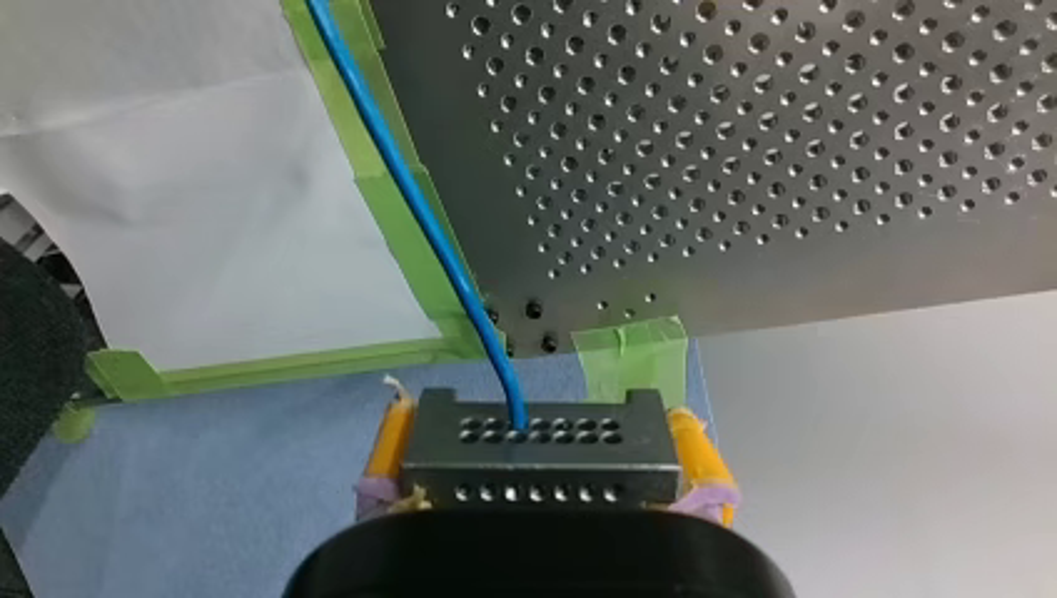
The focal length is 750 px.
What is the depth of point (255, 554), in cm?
69.3
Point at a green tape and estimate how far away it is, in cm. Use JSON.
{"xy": [631, 355], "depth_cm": 48.7}
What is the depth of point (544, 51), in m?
0.356
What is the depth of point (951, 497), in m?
0.693
